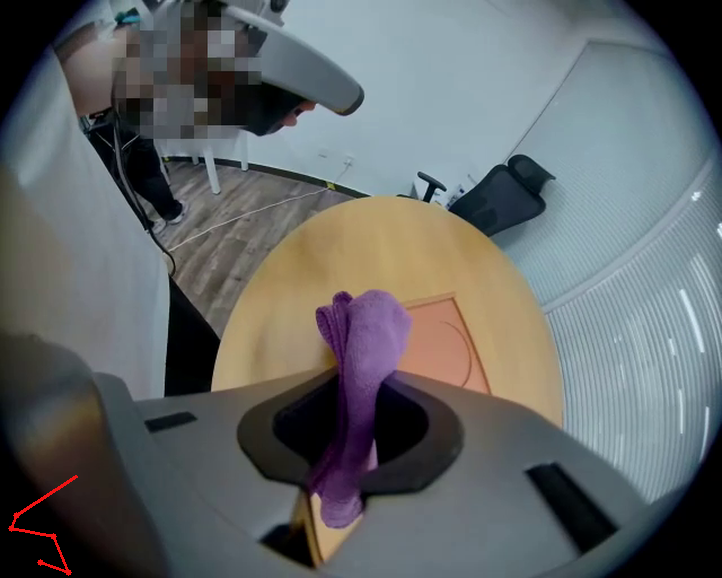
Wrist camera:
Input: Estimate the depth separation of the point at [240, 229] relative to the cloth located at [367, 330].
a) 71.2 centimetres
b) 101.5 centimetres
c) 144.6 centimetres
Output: b)
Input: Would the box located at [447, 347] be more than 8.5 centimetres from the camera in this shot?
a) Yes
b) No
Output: a)
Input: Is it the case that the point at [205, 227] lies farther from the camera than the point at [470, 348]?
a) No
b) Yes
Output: b)
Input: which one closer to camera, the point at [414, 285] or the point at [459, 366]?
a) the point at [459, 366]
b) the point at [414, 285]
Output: a)
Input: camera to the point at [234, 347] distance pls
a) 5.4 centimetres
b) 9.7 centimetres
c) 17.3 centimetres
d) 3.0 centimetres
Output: c)
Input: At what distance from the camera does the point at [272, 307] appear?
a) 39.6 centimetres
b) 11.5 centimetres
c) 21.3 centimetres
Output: c)
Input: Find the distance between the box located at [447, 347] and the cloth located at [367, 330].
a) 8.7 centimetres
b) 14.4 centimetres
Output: b)
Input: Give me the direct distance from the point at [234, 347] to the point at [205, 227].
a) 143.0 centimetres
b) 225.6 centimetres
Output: a)
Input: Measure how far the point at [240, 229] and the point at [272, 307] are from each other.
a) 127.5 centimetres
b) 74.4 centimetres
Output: a)
